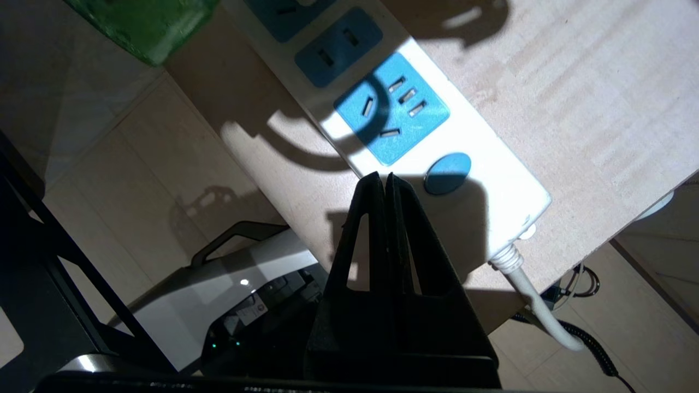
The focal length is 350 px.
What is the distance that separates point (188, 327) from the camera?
0.709m

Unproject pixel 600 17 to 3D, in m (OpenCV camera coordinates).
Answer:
(0.110, -0.080, 0.154)

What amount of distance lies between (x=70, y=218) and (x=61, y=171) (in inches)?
6.48

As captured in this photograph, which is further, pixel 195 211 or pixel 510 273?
pixel 195 211

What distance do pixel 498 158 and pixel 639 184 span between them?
0.068m

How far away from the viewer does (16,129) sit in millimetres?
1205

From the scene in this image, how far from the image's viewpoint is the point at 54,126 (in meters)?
1.181

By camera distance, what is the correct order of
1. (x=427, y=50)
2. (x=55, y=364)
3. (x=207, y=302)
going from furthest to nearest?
(x=207, y=302) → (x=55, y=364) → (x=427, y=50)

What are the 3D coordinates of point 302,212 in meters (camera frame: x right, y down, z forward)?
(-0.025, 0.007, 0.178)

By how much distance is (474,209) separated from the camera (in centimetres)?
13.1

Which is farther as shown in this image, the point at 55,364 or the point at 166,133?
the point at 166,133

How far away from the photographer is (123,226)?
1087 mm

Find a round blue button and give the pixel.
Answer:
(448, 165)

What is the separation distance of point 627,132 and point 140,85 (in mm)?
1263

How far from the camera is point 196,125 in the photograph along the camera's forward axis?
102.4 cm

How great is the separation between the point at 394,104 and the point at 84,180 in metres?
1.341

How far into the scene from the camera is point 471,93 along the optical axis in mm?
160

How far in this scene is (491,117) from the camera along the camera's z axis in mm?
158

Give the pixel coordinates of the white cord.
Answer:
[532, 305]
